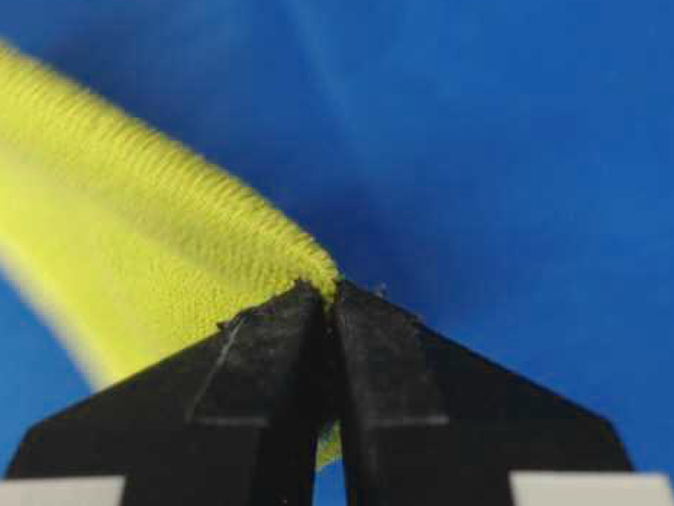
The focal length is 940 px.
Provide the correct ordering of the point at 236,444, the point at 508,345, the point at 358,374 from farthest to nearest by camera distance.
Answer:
1. the point at 508,345
2. the point at 358,374
3. the point at 236,444

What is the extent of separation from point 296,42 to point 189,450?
0.993 feet

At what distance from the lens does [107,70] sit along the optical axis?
365 millimetres

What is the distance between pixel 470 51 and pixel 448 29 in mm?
13

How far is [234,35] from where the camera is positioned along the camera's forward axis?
1.212 feet

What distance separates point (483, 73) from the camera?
0.360 meters

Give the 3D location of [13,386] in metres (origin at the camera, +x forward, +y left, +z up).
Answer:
(0.315, 0.108, -0.045)

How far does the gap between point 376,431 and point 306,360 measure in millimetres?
28

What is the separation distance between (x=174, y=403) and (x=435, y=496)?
0.093 ft

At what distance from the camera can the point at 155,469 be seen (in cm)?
7.9

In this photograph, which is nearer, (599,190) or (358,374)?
(358,374)

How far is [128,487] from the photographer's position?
0.078 m

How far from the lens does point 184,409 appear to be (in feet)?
0.297

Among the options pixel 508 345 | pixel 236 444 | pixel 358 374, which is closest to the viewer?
pixel 236 444

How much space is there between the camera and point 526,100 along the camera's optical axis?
0.356 m

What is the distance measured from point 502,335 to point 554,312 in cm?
2.0

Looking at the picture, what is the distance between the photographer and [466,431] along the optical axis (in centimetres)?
8.7

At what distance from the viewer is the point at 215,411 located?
0.299 feet

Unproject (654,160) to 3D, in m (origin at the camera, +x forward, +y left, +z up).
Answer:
(0.345, -0.116, 0.034)

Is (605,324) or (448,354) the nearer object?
(448,354)

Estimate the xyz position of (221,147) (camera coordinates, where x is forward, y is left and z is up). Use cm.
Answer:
(35.2, 4.3, 3.9)

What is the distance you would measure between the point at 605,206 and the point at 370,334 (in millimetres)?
239

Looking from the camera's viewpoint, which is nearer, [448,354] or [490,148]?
[448,354]
